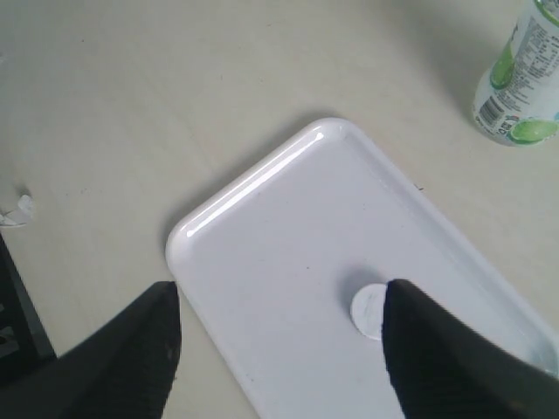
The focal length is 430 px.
1. Move the end effector until it points at the bottle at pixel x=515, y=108 — how far in each direction, sideways and vertical? A rough figure will do. Tell me briefly.
About 162 mm right and 24 mm up.
2. Teleop check — nudging the hand 260 mm forward, would it still be short of the bottle? Answer yes or no.
no
3. Robot, is the tray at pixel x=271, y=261 under 140 mm from your finger tips? Answer yes or no.
no
